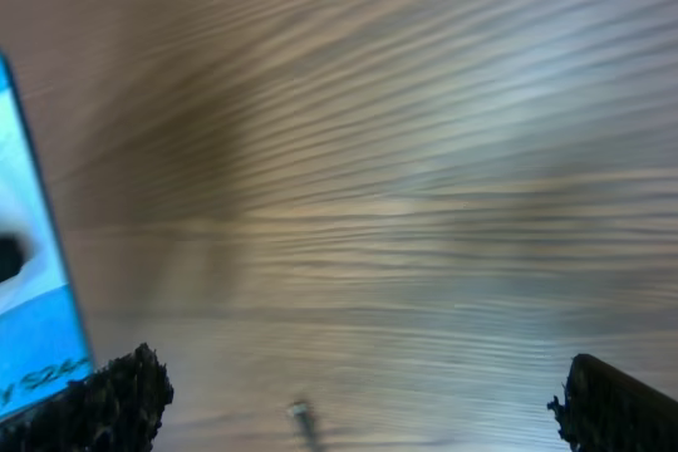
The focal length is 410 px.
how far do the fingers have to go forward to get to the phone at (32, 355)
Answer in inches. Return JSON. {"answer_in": 2.1}
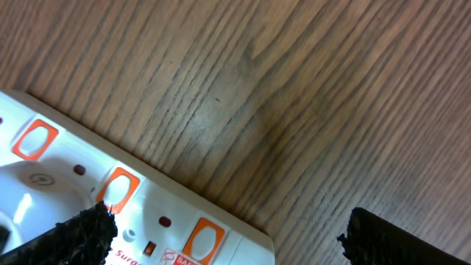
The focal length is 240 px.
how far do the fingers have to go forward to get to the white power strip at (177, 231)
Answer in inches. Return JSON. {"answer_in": 0.9}
